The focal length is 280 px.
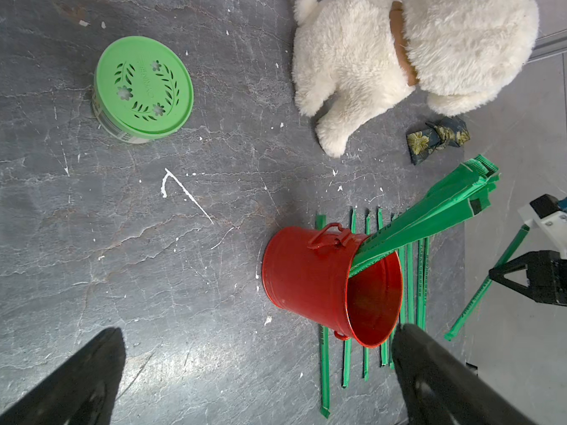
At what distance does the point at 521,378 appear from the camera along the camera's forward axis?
73.6cm

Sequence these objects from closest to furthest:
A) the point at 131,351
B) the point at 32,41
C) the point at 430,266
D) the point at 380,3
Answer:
1. the point at 32,41
2. the point at 131,351
3. the point at 380,3
4. the point at 430,266

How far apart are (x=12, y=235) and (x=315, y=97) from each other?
1.018 ft

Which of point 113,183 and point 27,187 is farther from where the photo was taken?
point 113,183

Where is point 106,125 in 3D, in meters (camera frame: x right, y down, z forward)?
(-0.136, -0.063, 0.203)

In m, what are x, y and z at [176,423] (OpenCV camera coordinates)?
(-0.097, 0.176, 0.263)

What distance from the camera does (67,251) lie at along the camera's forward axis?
20.2 cm

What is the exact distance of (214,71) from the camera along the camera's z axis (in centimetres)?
27.7

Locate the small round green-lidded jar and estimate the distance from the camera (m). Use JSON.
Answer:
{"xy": [142, 87], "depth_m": 0.187}

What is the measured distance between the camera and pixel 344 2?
0.288 meters

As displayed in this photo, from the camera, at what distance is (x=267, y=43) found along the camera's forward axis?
1.058 feet

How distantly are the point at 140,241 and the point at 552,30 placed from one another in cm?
94.2

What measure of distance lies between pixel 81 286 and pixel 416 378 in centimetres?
22.5

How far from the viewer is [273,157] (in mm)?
332

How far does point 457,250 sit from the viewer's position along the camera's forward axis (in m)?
0.717

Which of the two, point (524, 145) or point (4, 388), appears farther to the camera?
point (524, 145)

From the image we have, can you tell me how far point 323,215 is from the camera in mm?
381

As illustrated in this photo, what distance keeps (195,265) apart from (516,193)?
0.819m
